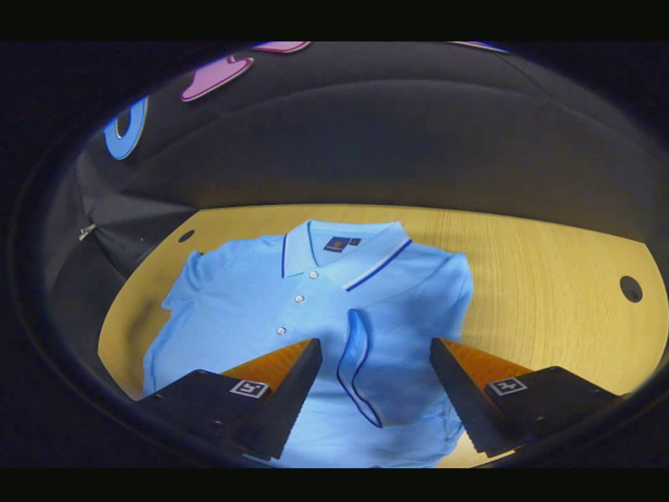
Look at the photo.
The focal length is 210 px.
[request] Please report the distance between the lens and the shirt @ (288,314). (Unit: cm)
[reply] 21.6
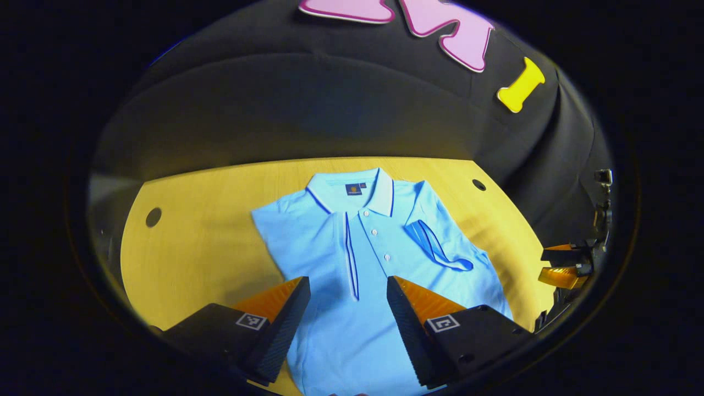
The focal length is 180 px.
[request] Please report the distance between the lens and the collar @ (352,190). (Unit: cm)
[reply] 33.5
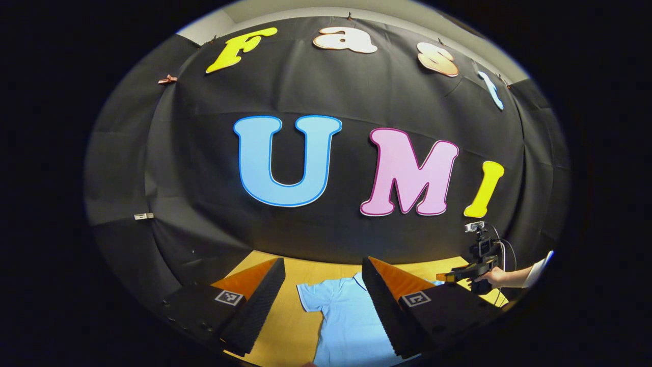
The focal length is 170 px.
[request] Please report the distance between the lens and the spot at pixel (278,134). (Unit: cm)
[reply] 44.3
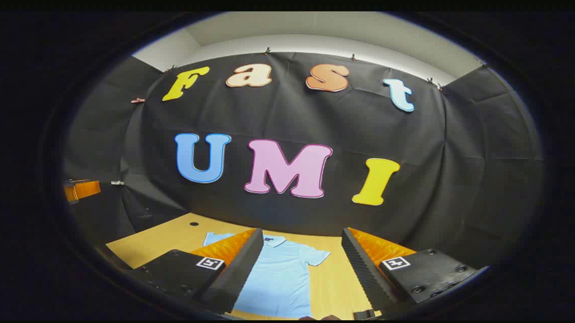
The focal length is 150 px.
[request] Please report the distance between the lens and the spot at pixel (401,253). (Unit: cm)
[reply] 6.1
